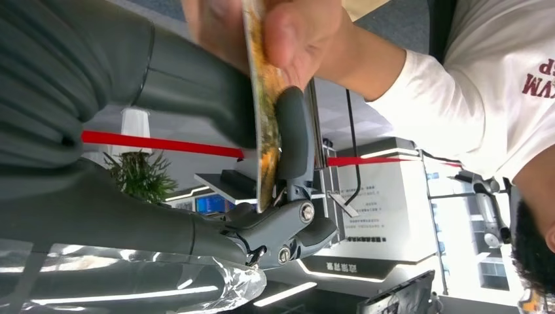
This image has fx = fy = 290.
How far does the spot at pixel <488, 148> lie from the point of view of this shot?
=> roughly 60.8 centimeters
distance camera the spot at pixel <514, 163>
=> roughly 61.3 centimeters
I'd like the distance from the camera to the spot at pixel <509, 158>.
=> roughly 61.5 centimeters
